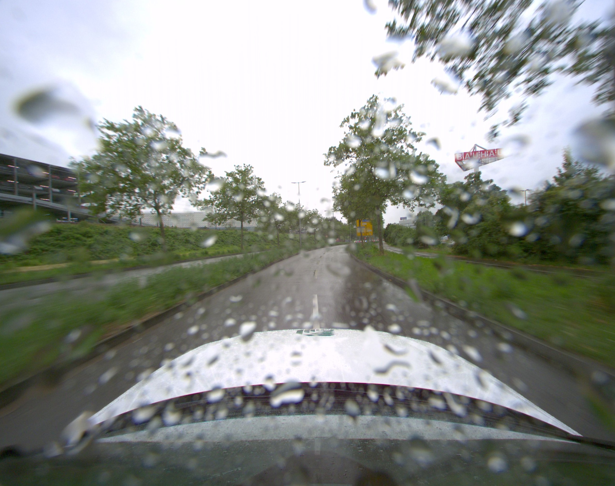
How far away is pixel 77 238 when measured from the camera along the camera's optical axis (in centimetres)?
3273

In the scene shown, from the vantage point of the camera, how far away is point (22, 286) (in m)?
8.91

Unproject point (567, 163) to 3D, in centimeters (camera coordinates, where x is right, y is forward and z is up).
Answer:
(1584, 1376, 476)

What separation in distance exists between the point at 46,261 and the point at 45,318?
34656 mm

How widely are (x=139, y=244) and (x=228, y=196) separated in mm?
20114

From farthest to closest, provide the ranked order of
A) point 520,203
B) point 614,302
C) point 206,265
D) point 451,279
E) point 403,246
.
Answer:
1. point 403,246
2. point 520,203
3. point 206,265
4. point 451,279
5. point 614,302

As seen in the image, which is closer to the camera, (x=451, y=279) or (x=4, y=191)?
(x=451, y=279)

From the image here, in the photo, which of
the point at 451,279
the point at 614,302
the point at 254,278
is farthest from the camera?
the point at 254,278

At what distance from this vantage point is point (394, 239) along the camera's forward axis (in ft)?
150

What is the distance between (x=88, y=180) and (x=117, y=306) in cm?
1637

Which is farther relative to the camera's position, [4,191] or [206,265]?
[4,191]

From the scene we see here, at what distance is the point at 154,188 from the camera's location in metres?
19.6

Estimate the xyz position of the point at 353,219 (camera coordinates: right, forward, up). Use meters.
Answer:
(6.72, 33.34, 3.31)

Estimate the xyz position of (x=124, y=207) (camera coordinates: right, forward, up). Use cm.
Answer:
(-1675, 2160, 325)

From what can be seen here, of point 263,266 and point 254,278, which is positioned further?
point 263,266

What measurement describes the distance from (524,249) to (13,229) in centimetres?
5086

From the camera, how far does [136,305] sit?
4284 mm

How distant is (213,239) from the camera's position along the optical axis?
185 ft

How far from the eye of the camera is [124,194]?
1717 centimetres

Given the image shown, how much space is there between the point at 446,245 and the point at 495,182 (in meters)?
11.8

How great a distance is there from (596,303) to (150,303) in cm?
779

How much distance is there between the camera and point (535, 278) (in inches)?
231

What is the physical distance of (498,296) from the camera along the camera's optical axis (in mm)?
4923
